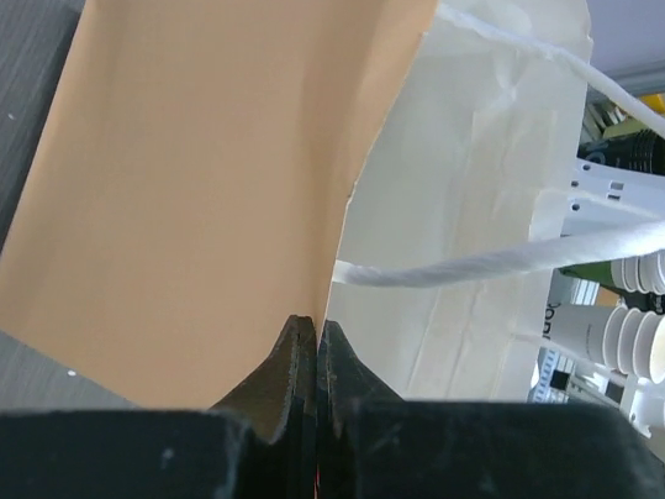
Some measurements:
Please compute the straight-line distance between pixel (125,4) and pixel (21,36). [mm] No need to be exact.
75 mm.
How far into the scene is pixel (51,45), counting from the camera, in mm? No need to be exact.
311 mm.
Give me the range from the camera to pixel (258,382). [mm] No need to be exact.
89 mm.
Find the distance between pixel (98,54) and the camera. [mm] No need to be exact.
294 mm.
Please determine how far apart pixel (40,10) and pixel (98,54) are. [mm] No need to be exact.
56 mm.
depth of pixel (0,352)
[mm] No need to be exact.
303 mm.
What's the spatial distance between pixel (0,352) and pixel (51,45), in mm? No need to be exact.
201 mm.
